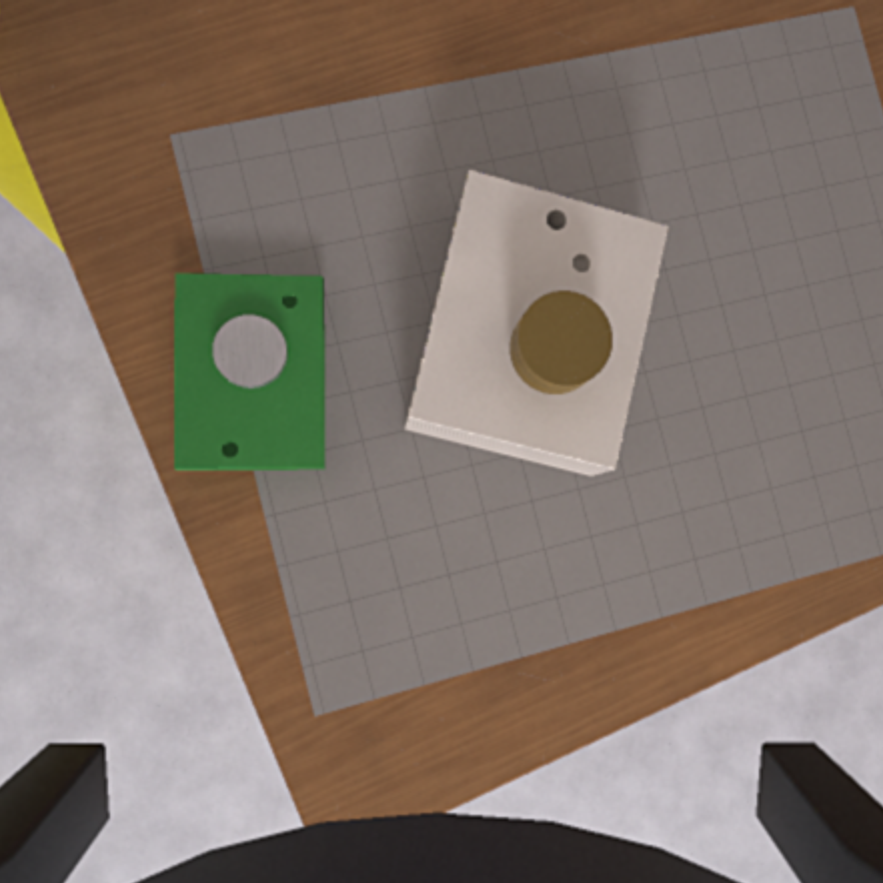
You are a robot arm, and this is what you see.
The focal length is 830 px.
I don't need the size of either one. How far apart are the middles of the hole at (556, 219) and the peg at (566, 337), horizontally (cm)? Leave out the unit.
7.1

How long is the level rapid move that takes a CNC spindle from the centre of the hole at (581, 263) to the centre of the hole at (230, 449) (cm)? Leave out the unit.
21.4

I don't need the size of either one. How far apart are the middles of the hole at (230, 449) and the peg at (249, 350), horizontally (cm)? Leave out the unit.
5.5

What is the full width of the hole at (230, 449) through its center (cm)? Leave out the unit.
0.9

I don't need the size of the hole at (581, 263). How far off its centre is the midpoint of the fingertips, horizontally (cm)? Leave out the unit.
20.9

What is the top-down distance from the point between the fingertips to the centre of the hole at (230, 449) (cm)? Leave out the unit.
12.0

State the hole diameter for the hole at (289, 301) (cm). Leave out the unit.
0.9

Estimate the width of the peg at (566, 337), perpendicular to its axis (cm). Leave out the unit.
4.9

